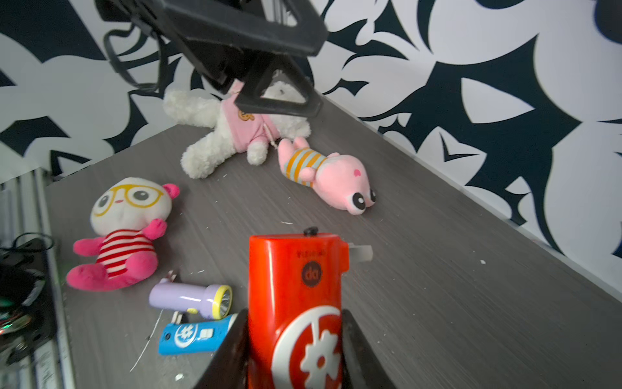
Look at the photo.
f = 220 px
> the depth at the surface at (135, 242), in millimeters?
361 mm
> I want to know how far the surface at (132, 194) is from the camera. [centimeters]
38.6 cm
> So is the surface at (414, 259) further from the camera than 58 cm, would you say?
nope
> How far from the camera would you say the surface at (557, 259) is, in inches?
15.1 in
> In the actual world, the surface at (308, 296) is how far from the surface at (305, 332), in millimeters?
10 mm
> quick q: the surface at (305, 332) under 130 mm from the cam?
yep
